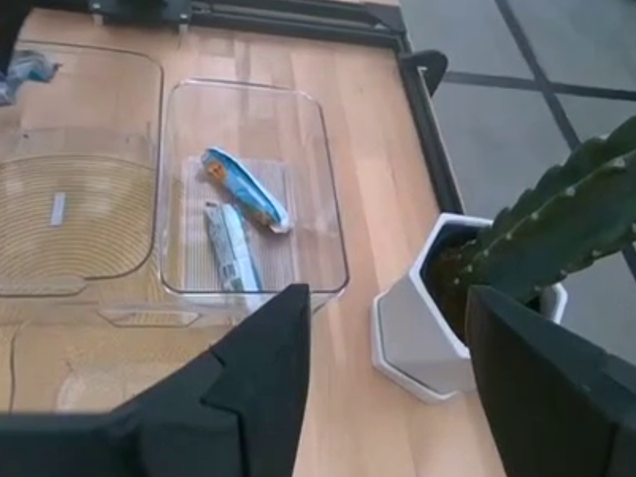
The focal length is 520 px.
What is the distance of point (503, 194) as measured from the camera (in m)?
1.883

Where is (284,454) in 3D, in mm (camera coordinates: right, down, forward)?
(-6, 37, 89)

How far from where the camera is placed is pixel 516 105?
2172 millimetres

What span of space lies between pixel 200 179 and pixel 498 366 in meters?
0.524

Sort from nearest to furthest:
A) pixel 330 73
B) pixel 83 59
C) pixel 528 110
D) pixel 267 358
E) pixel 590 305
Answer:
pixel 267 358
pixel 83 59
pixel 330 73
pixel 590 305
pixel 528 110

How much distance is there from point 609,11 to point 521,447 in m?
3.455

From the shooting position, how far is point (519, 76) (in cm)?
228.8

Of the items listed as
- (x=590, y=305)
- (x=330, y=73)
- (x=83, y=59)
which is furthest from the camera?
(x=590, y=305)

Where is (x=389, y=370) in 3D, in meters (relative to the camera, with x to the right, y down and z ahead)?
(0.069, 0.125, 0.489)

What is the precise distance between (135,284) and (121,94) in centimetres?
32.3

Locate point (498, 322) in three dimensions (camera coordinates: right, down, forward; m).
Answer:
(0.030, 0.014, 0.085)

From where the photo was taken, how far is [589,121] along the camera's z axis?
2237mm

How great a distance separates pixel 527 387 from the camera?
75 millimetres

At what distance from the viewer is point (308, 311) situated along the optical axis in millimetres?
101

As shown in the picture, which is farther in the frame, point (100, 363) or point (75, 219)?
point (75, 219)

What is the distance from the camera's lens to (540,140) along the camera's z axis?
209.0 cm

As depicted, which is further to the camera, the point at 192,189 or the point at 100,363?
the point at 192,189

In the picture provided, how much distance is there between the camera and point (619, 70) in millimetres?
2507

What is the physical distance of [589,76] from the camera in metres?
2.414

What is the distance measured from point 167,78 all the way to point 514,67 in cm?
209.2

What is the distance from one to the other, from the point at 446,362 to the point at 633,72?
9.134 ft

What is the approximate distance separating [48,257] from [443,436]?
414 millimetres

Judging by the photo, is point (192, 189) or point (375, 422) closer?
point (375, 422)
